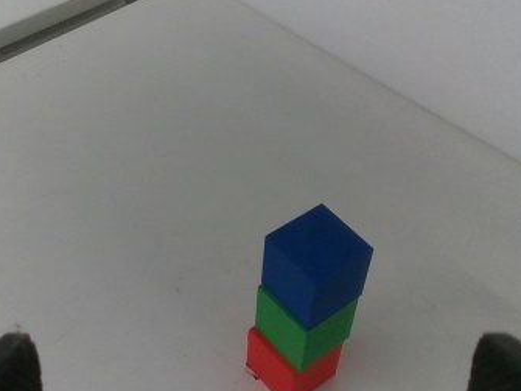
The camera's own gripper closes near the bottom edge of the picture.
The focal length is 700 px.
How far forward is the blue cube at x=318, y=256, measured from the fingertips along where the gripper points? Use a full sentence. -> The forward distance from the fingertips along the tool axis to the blue cube at x=318, y=256 is 29.3 centimeters.
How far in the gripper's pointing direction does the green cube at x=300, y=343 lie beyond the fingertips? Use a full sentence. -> Looking down the gripper's axis, the fingertips are behind the green cube at x=300, y=343 by 30.6 centimeters.
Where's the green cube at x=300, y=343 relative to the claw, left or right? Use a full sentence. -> Aligning the TCP with the green cube at x=300, y=343 requires a shift to the right.
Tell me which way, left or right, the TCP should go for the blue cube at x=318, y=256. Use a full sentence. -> With respect to the fingers, the blue cube at x=318, y=256 is located on the right.
